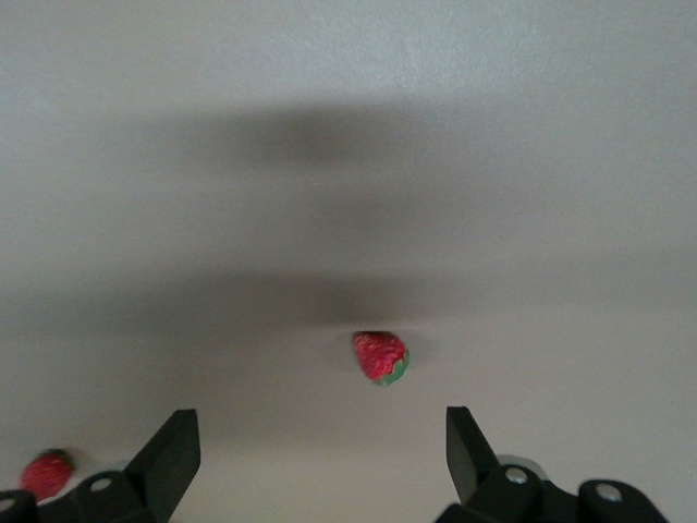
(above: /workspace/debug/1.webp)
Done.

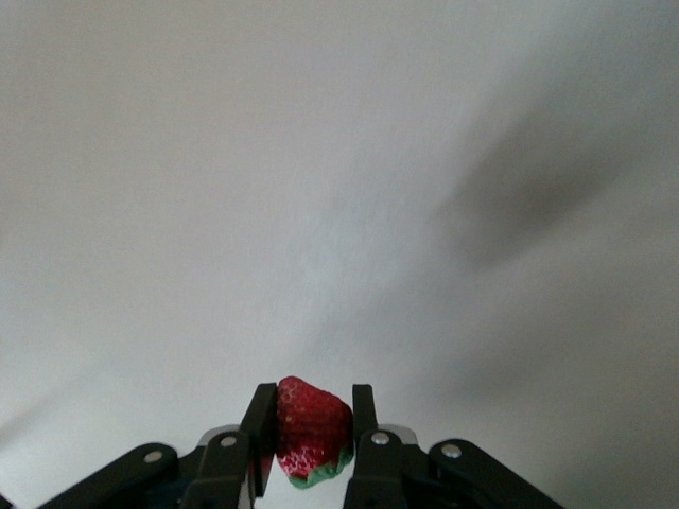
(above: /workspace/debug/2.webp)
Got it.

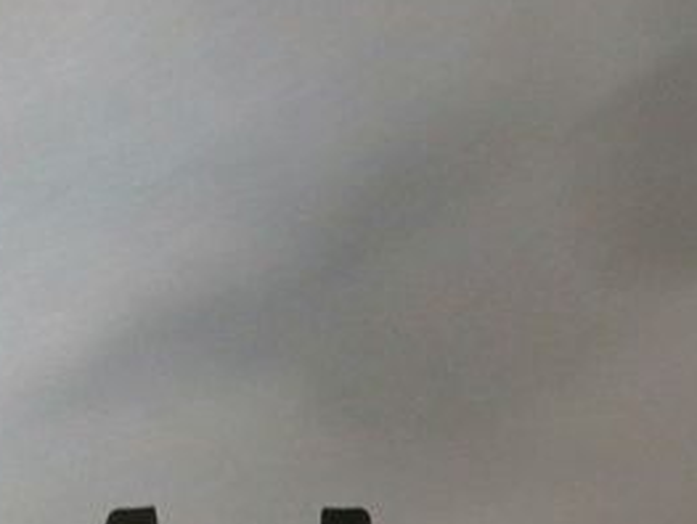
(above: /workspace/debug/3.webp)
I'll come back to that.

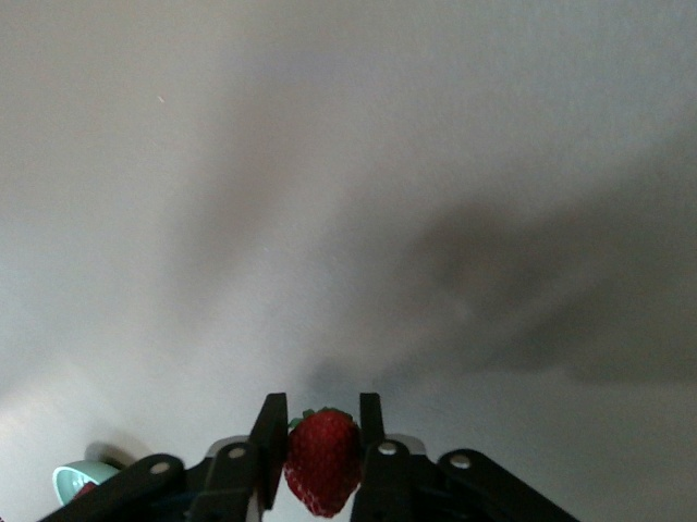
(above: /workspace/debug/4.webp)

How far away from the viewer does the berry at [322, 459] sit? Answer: 14.3 cm
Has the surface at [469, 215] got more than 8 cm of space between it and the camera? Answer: yes
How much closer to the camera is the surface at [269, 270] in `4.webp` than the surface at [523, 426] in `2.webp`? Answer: 5.2 cm
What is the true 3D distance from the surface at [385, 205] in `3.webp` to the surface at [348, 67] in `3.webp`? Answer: 3.7 cm
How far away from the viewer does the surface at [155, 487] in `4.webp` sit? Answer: 10.1 cm
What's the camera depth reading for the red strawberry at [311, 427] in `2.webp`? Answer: 14.0 cm
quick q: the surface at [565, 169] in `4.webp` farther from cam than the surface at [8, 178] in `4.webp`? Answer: no
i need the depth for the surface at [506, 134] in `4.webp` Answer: 13.2 cm
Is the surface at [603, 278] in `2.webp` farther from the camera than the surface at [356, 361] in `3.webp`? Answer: no
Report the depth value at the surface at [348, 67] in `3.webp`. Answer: 24.8 cm
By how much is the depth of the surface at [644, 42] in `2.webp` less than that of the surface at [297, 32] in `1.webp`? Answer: 6.4 cm
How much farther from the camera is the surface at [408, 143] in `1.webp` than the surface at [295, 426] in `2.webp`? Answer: 10.2 cm
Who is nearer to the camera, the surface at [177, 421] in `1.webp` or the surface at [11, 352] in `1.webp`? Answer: the surface at [177, 421] in `1.webp`
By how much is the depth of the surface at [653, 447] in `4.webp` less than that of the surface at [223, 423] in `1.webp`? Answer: 17.7 cm
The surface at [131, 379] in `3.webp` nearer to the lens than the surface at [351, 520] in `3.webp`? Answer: no
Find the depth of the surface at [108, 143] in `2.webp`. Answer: 30.1 cm
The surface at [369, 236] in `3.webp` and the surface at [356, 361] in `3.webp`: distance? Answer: 3.7 cm
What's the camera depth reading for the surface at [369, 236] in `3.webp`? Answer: 26.6 cm
